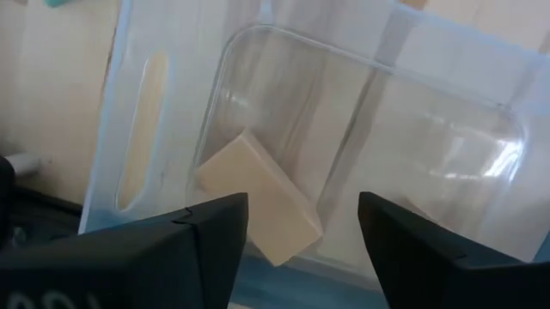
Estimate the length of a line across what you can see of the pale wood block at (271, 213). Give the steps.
Physical span ≈ 6.2 cm
Edge pixels: (220, 152), (302, 249)
Span in the image = √((302 - 220)² + (249 - 152)²) = 127 px
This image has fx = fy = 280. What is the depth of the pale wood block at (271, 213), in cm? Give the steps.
Distance from the camera = focal length × physical span / span in the image = 280 × 6.2 / 127 = 13.7 cm
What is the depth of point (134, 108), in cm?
15.1
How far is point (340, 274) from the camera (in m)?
0.18
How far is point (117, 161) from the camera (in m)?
0.16
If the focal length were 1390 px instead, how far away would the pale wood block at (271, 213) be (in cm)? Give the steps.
Distance from the camera = focal length × physical span / span in the image = 1390 × 6.2 / 127 = 67.9 cm
